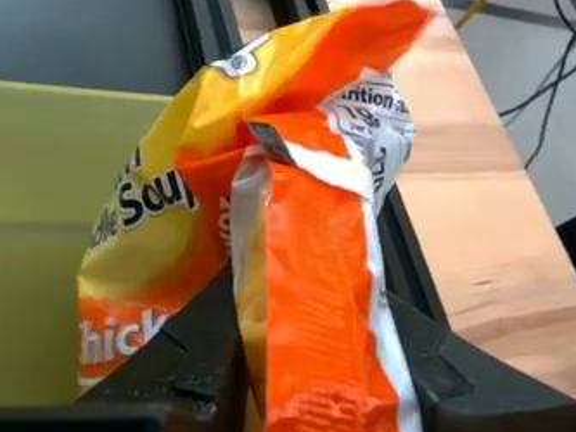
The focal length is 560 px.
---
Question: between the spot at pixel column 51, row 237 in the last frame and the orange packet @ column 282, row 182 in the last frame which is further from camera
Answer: spot at pixel column 51, row 237 in the last frame

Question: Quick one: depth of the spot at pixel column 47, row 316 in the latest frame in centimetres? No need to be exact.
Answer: 17

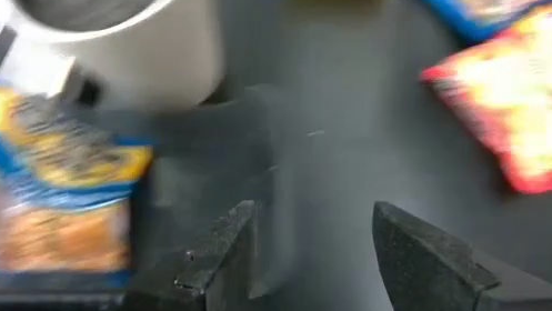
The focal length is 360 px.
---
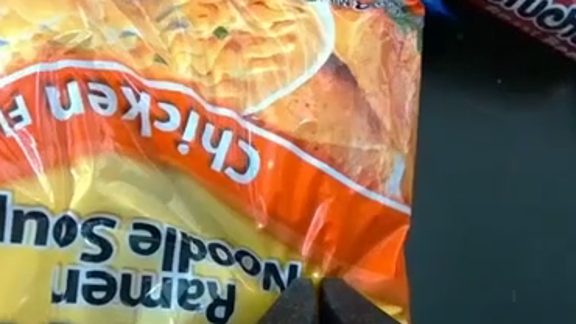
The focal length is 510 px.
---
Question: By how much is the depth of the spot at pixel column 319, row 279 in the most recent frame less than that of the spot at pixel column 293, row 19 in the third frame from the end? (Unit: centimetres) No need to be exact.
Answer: 18

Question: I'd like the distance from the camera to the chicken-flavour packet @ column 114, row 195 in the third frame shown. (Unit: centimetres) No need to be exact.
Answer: 9

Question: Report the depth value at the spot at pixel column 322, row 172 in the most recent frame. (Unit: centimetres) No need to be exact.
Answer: 10

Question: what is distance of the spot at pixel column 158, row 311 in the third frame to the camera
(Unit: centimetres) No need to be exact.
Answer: 8

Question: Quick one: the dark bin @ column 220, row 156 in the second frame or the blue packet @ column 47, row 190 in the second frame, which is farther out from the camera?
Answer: dark bin

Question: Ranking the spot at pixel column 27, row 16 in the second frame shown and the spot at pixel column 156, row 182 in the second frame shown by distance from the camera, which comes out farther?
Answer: spot at pixel column 156, row 182 in the second frame shown

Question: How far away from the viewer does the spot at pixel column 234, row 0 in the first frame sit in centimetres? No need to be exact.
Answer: 27

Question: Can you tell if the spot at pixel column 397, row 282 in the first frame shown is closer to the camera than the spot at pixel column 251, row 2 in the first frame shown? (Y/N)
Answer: Y.

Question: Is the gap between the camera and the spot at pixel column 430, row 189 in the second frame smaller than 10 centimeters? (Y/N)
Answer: N.

